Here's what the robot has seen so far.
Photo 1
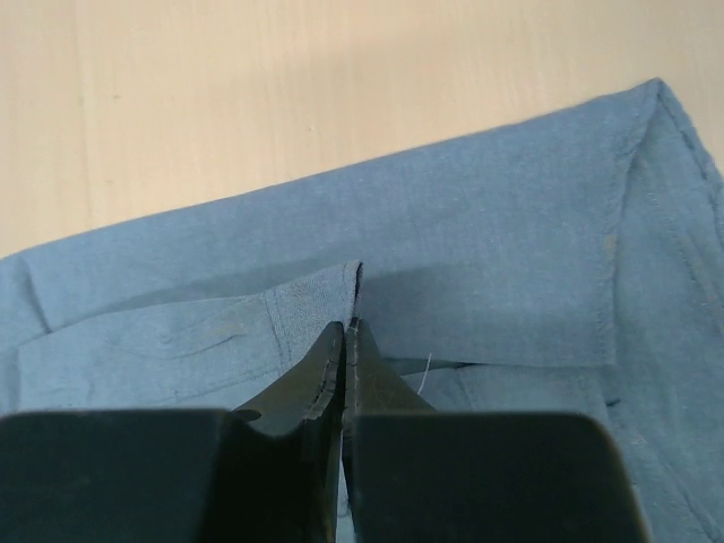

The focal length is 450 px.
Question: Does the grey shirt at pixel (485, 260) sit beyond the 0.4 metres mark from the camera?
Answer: No.

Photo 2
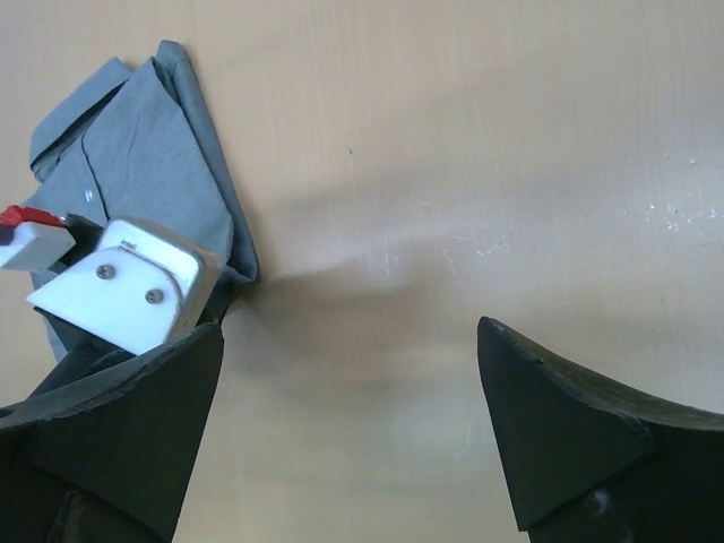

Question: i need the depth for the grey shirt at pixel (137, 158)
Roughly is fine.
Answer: 0.36 metres.

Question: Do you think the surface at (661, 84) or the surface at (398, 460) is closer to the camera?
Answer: The surface at (661, 84).

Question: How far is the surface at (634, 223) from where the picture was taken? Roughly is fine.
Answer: 0.21 metres.

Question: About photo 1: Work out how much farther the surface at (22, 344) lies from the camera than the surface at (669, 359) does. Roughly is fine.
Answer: 0.07 metres.

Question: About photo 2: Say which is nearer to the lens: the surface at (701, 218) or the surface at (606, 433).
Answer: The surface at (606, 433).

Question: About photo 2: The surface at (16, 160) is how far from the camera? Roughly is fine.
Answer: 0.53 metres.

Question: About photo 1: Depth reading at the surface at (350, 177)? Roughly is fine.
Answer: 0.21 metres.

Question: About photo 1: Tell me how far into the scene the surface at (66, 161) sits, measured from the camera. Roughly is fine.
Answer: 0.26 metres.

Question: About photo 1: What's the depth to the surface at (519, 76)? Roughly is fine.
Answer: 0.20 metres.

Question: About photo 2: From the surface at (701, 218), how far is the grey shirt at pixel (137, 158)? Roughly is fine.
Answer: 0.38 metres.

